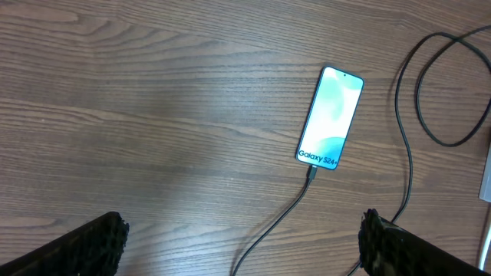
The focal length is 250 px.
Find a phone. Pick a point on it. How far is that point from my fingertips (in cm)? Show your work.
Where the fingertips would meet: at (243, 226), depth ≈ 9.5 cm
Phone: at (340, 85), depth ≈ 39.8 cm
Forward = object depth − fingertip depth = 39.8 − 9.5 = 30.3 cm
Right of the fingertips ≈ 15.1 cm
Down from the fingertips ≈ -11.8 cm
Distance = √(forward² + right² + down²) = √(30.3² + 15.1² + (-11.8)²) = 35.9 cm
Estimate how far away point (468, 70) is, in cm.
45.0
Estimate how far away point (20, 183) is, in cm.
33.9
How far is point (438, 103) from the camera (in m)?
0.45
